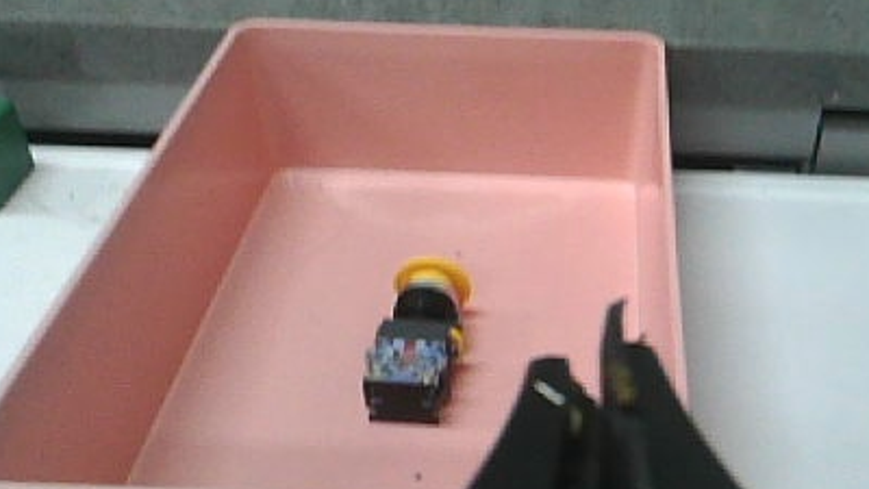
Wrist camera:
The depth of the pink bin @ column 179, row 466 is 18.5 inches.
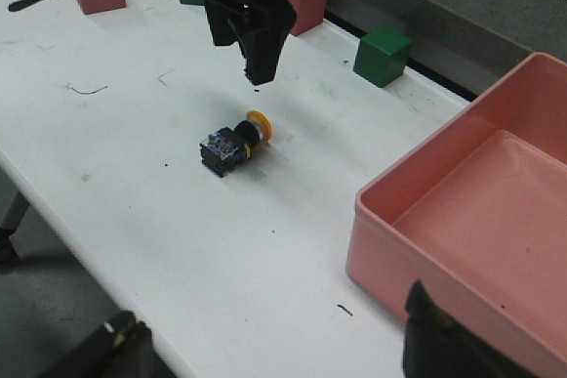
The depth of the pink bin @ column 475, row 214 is 19.4 inches.
